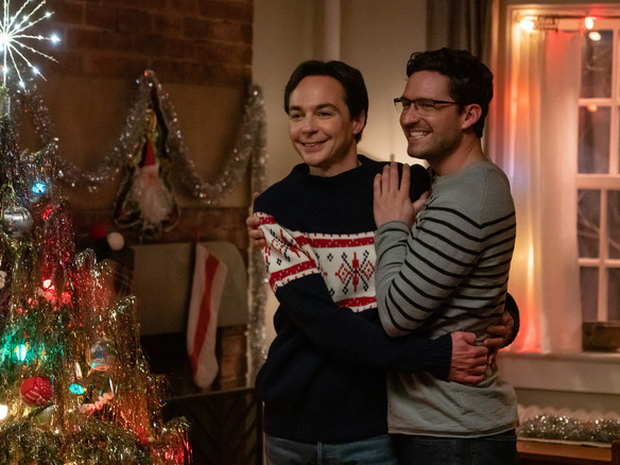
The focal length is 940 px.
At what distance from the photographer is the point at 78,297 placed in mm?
2777

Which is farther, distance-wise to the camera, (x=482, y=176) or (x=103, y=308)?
(x=103, y=308)

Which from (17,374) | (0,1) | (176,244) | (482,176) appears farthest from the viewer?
(176,244)

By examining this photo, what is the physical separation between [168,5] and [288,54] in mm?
791

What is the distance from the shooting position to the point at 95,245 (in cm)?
394

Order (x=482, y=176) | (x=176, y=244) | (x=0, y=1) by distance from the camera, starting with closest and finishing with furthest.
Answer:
(x=482, y=176), (x=0, y=1), (x=176, y=244)

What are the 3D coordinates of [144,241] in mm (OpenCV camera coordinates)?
(-739, 40, 4167)

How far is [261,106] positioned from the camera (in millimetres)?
4638

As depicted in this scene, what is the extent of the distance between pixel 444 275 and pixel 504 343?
1.08 feet

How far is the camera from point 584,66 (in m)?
4.67

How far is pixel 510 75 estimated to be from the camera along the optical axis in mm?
4630

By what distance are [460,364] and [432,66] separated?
24.9 inches

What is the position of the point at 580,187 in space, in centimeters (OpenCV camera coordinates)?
(133, -22, 469)

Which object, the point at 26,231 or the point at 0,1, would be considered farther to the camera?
the point at 0,1

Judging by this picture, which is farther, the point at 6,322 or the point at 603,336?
the point at 603,336

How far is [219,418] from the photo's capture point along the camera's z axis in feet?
14.7

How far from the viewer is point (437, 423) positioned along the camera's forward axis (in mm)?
1931

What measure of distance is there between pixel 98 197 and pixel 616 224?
2.52 meters

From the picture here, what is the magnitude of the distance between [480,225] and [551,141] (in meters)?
2.92

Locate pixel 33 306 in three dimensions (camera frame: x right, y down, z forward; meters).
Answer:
(-0.78, 0.21, 2.61)

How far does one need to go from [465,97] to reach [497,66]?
2.75 meters

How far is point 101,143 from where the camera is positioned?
404 cm

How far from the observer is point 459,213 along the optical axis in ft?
6.11
